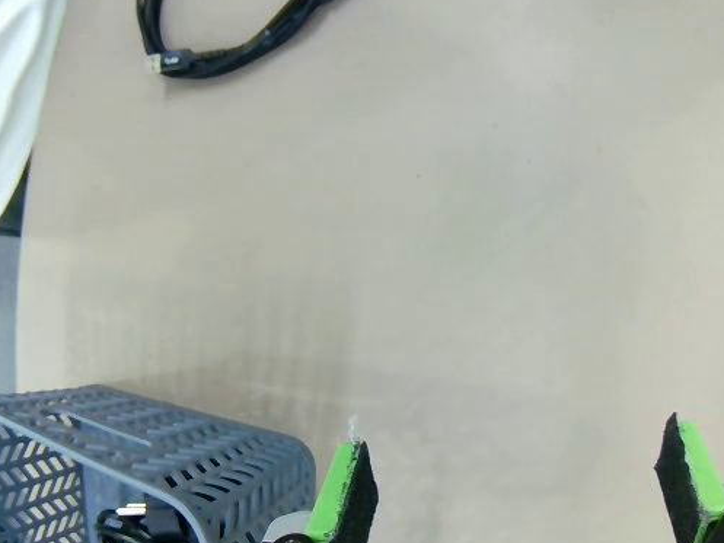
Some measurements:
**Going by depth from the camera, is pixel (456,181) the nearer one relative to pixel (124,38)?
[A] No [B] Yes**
B

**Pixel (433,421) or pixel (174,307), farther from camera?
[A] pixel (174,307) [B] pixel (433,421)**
A

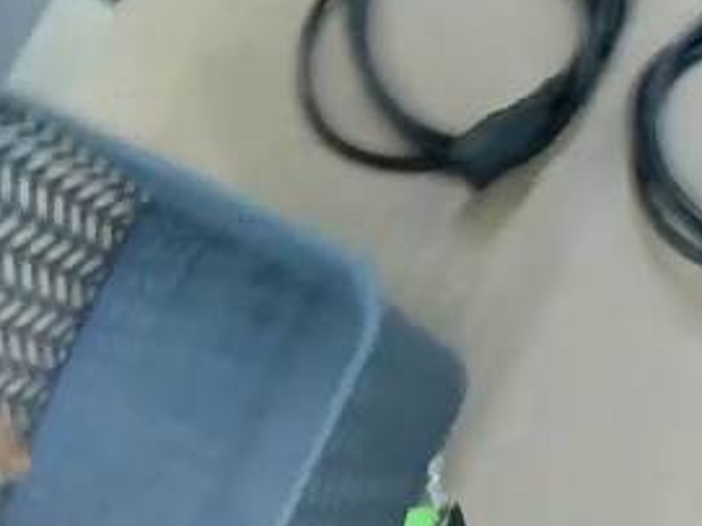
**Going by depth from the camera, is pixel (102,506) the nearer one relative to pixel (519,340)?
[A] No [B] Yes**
A

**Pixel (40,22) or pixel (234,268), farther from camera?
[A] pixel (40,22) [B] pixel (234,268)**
A

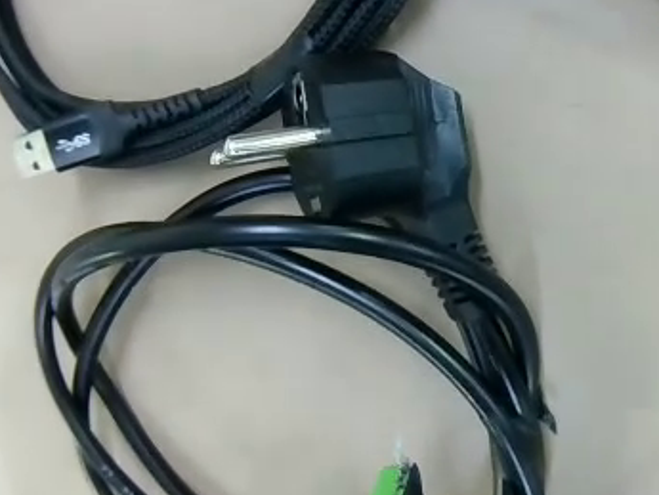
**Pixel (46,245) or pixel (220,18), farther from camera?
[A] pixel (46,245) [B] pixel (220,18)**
A

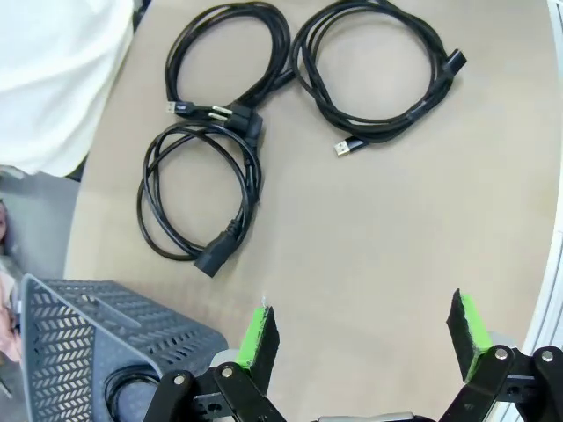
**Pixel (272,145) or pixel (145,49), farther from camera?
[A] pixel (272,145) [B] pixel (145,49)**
B

